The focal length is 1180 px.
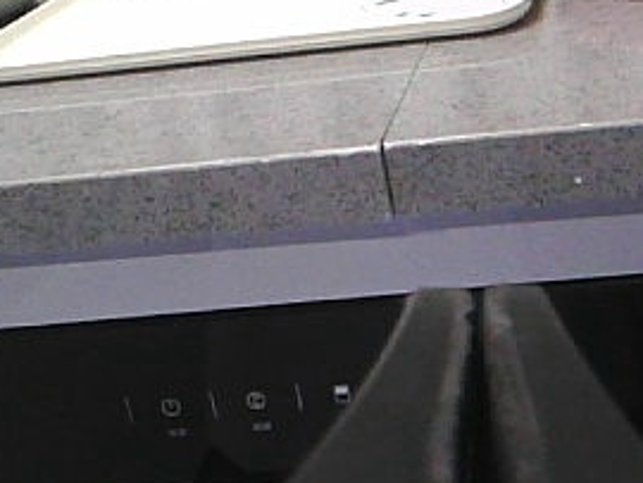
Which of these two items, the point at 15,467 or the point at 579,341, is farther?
the point at 15,467

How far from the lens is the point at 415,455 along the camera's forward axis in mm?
87

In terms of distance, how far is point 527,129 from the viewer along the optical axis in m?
0.55

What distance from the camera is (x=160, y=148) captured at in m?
0.62

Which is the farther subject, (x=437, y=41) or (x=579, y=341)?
(x=437, y=41)

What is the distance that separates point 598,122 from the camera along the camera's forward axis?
1.768 ft

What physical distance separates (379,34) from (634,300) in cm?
23.1

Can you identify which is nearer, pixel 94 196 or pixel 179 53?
pixel 94 196

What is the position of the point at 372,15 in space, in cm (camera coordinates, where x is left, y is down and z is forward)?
(-3.2, -14.7, 76.4)

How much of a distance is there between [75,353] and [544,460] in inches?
23.84

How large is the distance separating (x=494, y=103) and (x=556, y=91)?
0.03m

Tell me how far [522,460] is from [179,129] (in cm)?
56.5

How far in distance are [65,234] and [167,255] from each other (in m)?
0.05

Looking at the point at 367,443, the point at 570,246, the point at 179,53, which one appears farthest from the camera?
the point at 179,53

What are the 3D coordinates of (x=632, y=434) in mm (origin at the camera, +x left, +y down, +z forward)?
(-23, 15, 89)

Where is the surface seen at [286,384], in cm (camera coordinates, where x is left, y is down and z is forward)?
(1.7, 7.5, 65.4)

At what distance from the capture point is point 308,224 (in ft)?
1.93

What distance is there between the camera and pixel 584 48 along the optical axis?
633mm

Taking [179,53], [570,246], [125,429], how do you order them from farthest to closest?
[179,53] → [125,429] → [570,246]

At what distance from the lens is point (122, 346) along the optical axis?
2.177 ft

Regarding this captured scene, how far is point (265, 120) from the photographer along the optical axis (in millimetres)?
629

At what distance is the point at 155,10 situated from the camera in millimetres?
871

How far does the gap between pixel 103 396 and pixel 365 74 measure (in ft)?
0.74
